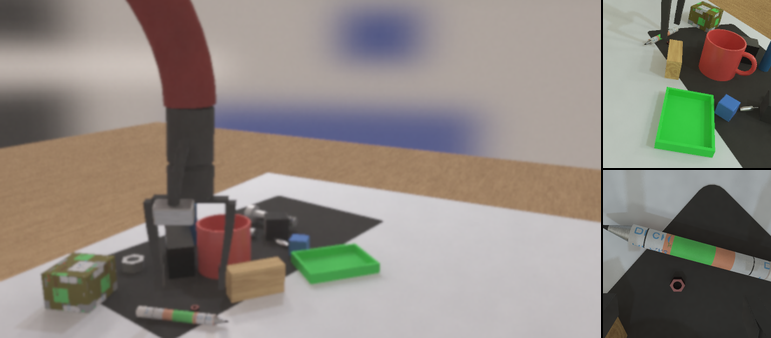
For this image, determine the depth of point (x=697, y=212).
[A] 6 inches [B] 11 inches

A

i need the depth for the nut at (x=676, y=287)
[A] 4 inches [B] 7 inches

B

Depth of the marker at (x=699, y=252) from the viewer?
[A] 8 inches [B] 6 inches

B

How far is it from point (x=697, y=212) over to the marker at (x=699, y=252)?
[A] 2 inches [B] 3 inches [C] 1 inch

C

